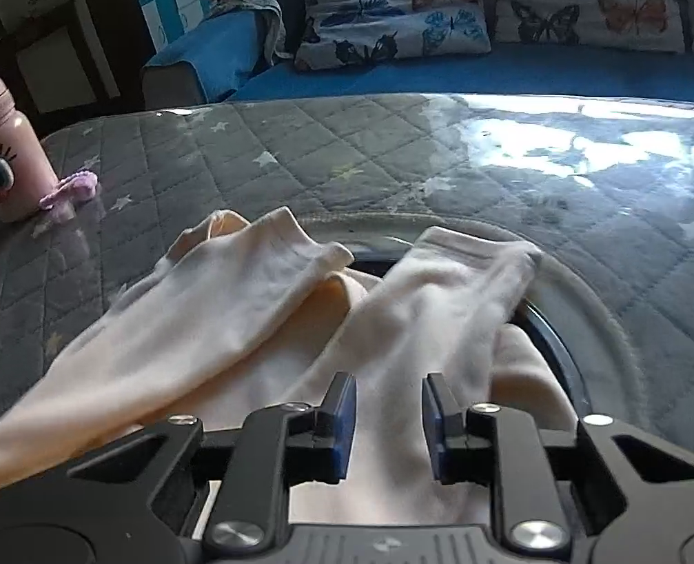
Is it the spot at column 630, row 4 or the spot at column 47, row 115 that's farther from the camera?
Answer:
Probably the spot at column 47, row 115.
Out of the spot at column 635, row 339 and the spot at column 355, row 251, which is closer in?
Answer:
That would be the spot at column 635, row 339.
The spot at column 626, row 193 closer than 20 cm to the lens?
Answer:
no
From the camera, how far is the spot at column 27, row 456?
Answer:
Depth: 19.0 cm.
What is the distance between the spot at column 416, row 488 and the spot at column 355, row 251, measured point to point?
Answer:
About 17.4 cm apart.
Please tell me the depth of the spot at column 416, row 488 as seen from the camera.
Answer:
The depth is 17.5 cm.
